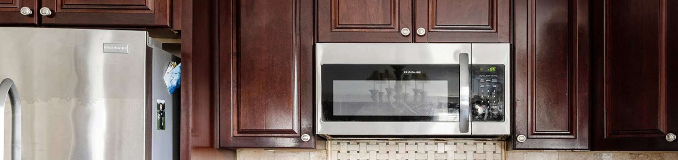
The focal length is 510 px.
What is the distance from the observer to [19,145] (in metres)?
1.37

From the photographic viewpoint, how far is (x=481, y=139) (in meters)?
2.12

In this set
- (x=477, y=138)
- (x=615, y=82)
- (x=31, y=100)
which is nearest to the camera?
(x=31, y=100)

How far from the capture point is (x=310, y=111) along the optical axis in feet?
6.05

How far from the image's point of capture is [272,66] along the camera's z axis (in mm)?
1833

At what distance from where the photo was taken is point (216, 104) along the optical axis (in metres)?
1.85

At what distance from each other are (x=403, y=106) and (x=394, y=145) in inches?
17.5

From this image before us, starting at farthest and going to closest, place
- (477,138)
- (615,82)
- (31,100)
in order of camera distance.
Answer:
(477,138)
(615,82)
(31,100)

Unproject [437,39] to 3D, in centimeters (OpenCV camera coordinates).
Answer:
(35, -14, 182)

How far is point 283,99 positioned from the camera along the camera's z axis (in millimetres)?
1831

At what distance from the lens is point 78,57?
4.60 feet

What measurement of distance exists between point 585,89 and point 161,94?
144 cm

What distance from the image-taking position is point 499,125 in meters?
1.80

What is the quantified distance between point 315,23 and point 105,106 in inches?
30.2

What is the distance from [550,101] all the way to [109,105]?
1.44 metres

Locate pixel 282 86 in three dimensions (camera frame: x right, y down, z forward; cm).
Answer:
(-20, 2, 183)

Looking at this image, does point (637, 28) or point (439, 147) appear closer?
point (637, 28)

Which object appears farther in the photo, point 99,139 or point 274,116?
point 274,116

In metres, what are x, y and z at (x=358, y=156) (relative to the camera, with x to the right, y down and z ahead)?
(0.08, 0.33, 2.21)

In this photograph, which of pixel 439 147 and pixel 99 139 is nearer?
pixel 99 139

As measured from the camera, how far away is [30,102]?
1.38 m

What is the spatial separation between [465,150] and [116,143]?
1403mm

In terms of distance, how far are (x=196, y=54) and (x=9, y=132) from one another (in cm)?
56
